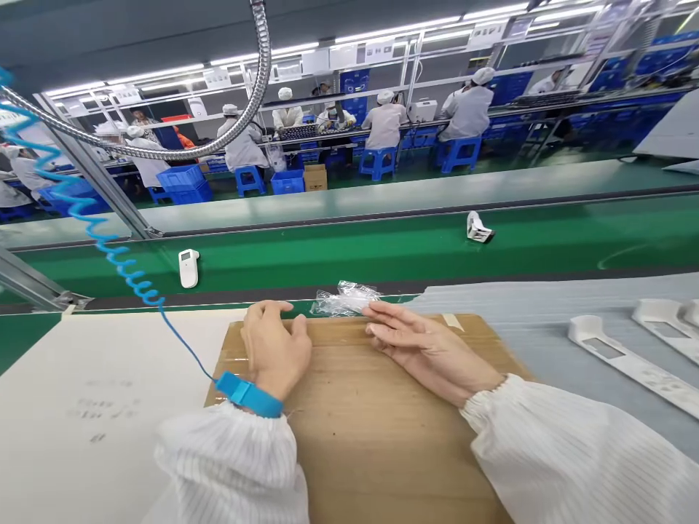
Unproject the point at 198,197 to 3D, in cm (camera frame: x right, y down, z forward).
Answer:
(-220.1, -127.7, 288.4)

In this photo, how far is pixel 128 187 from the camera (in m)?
4.075

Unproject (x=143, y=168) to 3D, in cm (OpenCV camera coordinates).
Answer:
(-317.1, -198.4, 280.5)

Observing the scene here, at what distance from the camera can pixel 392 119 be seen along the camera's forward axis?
2982 millimetres

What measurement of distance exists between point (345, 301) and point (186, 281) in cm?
32.9

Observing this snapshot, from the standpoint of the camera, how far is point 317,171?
292.4 cm

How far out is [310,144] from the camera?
4.343 meters

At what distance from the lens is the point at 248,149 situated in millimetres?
2773

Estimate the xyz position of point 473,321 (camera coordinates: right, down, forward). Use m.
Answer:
(0.162, 0.108, 0.377)

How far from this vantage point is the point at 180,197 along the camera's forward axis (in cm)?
272.4

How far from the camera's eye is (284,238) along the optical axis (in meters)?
0.598

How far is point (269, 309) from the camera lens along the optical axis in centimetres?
28.3

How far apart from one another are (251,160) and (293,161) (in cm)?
123.8

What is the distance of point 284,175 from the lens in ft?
9.357
